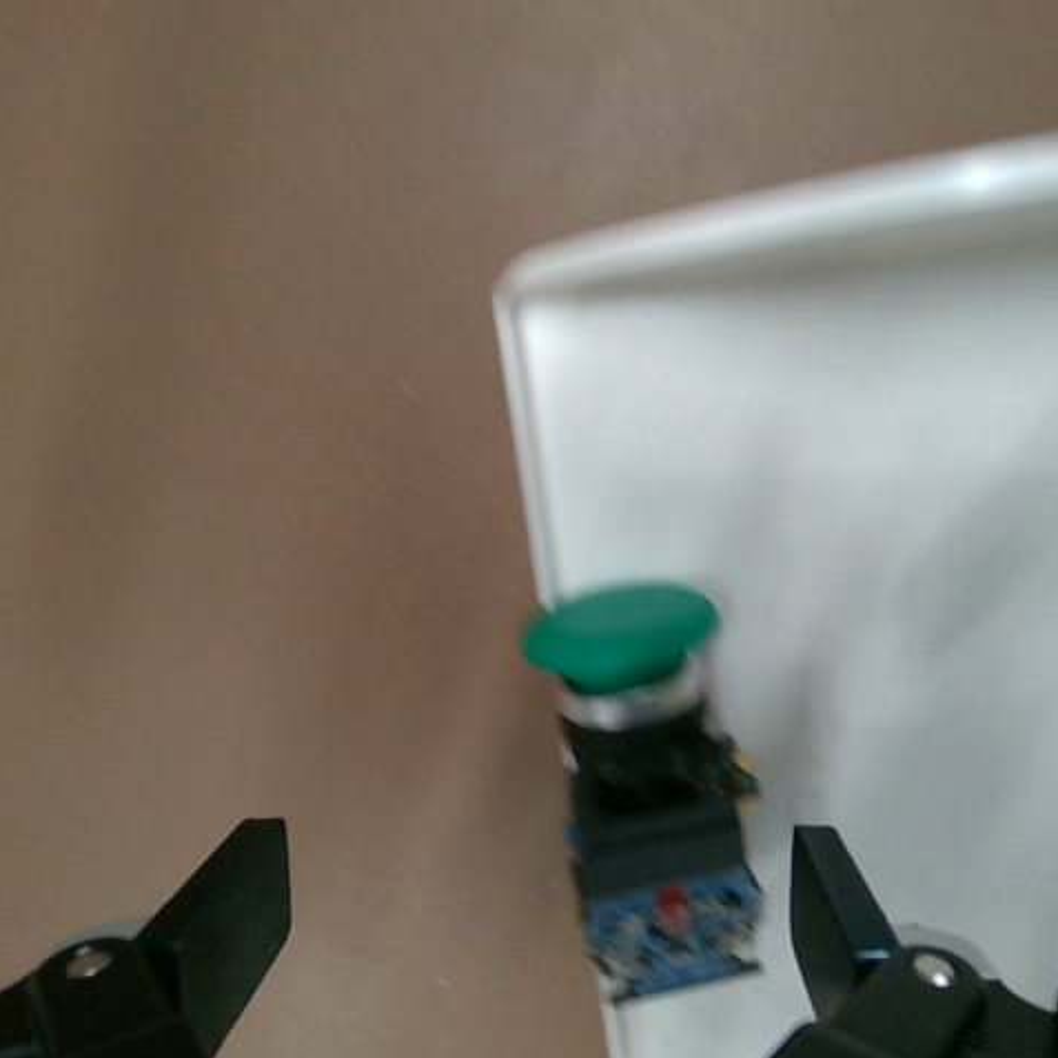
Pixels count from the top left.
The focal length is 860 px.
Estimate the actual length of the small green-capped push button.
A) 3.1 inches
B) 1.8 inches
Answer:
B
